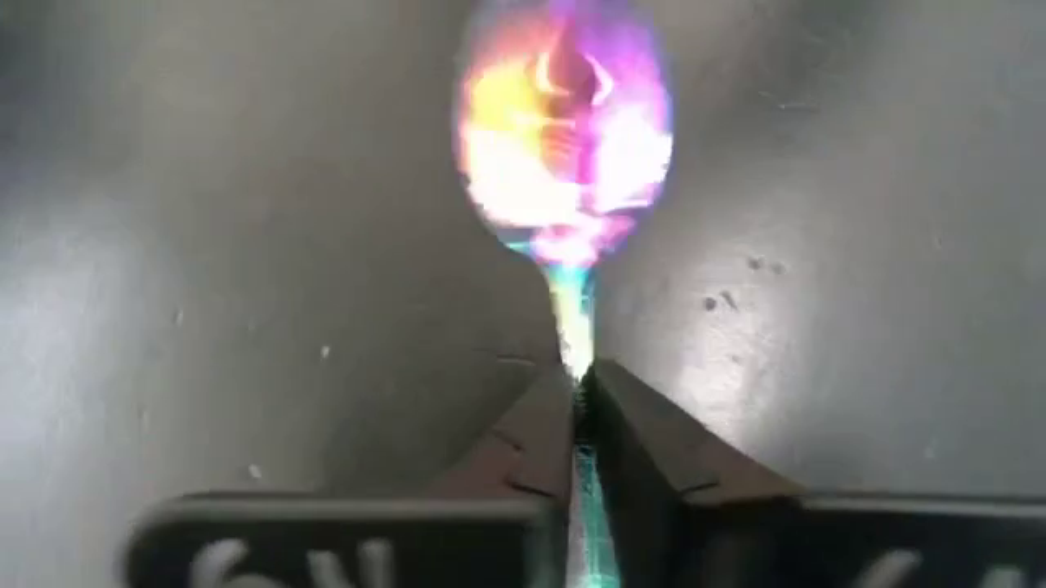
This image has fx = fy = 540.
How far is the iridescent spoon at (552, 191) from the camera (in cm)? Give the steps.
Real size ≈ 3.7 cm
Edges: (469, 191), (659, 191)
Size in pixels = 659 - 469 = 190 px
Depth = focal length · real size / size in pixels = 540 · 3.7 / 190 = 10.5 cm
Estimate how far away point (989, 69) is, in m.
0.114
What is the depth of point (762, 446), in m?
0.104
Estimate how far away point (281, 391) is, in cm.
10.5
